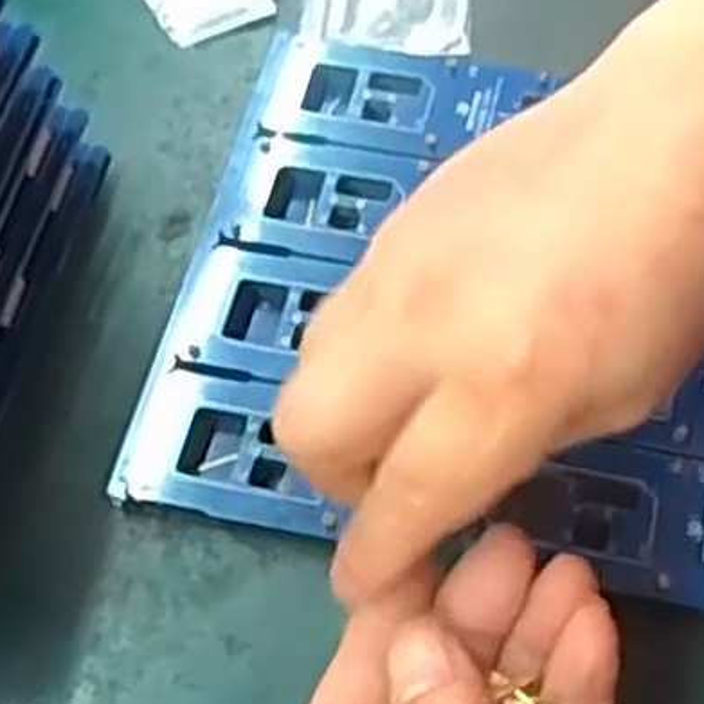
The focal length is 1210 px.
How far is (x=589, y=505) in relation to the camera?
33.2 centimetres

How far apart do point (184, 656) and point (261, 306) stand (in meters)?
0.10

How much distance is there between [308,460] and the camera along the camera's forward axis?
0.903ft

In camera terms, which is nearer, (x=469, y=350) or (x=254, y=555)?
(x=469, y=350)

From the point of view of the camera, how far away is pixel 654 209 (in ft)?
0.84

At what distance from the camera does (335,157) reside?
38.7cm

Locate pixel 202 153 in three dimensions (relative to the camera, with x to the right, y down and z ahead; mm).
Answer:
(-49, -66, 407)

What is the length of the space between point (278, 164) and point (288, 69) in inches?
1.49

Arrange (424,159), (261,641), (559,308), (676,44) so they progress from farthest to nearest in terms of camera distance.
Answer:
(424,159) > (261,641) > (676,44) > (559,308)

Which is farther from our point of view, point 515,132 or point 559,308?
point 515,132

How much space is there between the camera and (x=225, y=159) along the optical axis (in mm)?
394

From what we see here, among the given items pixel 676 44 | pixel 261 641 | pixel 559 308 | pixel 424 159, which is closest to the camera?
pixel 559 308

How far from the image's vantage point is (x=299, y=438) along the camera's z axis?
0.27 metres

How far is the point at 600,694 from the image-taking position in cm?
28.1

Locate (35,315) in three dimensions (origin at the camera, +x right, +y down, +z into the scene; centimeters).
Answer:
(-9.8, -1.2, 39.8)

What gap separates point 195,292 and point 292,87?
80mm

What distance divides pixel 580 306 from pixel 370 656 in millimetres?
97

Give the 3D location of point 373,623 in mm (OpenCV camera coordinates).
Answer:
(6, 62, 292)

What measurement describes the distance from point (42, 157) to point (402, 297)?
17.4 centimetres

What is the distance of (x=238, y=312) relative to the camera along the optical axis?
368 mm

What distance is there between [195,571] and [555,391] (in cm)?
14.2

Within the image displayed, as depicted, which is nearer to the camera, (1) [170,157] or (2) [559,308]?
(2) [559,308]

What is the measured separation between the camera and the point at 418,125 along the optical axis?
388mm
